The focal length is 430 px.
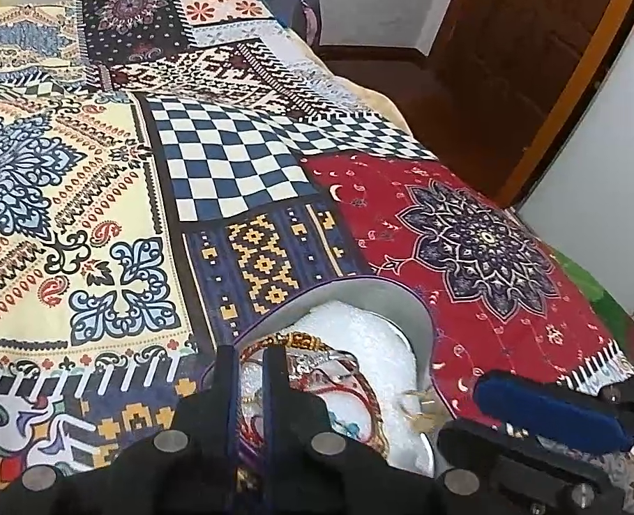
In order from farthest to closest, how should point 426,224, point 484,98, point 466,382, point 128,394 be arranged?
point 484,98, point 426,224, point 466,382, point 128,394

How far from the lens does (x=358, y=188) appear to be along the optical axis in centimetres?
26.1

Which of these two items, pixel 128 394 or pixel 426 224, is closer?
pixel 128 394

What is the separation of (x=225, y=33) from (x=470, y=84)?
1608 millimetres

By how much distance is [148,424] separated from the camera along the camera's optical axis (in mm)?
153

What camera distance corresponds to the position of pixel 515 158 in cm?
161.7

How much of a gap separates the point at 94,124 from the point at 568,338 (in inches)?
12.52

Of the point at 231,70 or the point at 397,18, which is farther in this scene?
the point at 397,18

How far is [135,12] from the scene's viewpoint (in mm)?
482

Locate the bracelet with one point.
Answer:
(305, 342)

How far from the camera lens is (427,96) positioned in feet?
5.989

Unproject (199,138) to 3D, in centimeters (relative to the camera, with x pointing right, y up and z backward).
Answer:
(-7.3, 7.5, -25.4)

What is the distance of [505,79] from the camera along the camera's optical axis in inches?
63.32

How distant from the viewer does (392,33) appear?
1.822m

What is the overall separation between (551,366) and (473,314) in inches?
2.16

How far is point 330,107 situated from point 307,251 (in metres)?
0.238

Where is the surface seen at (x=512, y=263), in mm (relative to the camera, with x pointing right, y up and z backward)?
(124, -4, -251)

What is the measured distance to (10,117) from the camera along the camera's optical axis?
216 millimetres
